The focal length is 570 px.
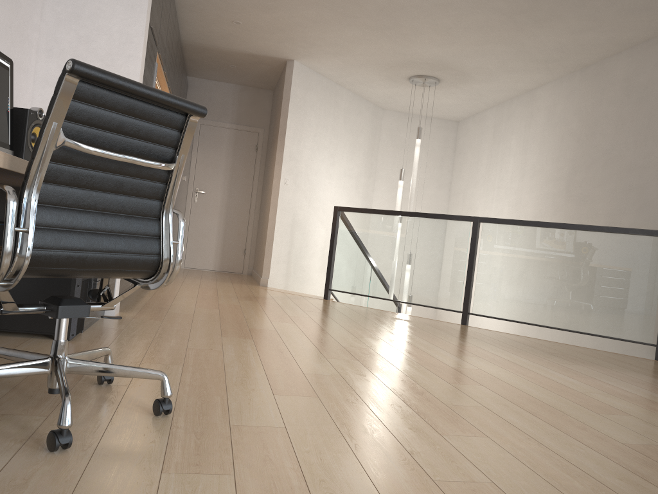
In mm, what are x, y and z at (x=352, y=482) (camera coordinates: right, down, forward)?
(61, 613, 1487)

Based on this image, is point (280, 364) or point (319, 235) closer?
point (280, 364)

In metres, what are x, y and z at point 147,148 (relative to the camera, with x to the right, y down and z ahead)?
(-0.54, -0.30, 1.71)

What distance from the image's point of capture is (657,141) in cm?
477

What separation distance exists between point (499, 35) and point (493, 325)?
3481 mm

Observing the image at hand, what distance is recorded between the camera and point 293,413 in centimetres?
201

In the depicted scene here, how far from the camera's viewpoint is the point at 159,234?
1836mm

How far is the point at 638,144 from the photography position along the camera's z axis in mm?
4988

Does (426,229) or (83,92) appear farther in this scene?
(426,229)

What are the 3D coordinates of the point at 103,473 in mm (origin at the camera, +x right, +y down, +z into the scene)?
(-541, 544, 1370)

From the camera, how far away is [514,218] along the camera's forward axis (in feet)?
22.6

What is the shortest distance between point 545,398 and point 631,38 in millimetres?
3814

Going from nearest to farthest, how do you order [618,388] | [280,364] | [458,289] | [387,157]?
[280,364]
[618,388]
[458,289]
[387,157]

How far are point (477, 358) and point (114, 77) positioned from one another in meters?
2.78

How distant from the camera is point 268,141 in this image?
8.18m

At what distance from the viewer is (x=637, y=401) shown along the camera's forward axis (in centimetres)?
285

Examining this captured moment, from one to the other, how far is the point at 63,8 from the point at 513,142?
5.36 m

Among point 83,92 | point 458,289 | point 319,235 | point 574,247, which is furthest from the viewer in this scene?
point 319,235

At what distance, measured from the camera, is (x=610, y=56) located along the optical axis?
548 centimetres

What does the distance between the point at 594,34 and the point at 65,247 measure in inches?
196

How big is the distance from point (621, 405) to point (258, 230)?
5.95m

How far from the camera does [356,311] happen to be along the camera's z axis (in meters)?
5.36

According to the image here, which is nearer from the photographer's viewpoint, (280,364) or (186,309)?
(280,364)
